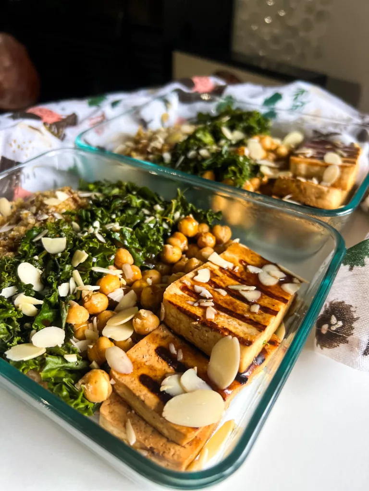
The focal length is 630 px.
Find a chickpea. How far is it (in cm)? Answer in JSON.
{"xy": [96, 386], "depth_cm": 20.3}
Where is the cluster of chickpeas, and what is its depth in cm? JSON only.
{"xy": [144, 292], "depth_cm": 23.8}
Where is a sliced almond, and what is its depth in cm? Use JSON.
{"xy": [194, 409], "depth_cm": 19.2}
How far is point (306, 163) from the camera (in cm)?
32.0
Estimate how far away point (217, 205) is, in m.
0.29
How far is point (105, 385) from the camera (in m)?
0.20
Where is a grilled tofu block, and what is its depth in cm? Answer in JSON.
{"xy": [167, 364], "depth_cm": 20.8}
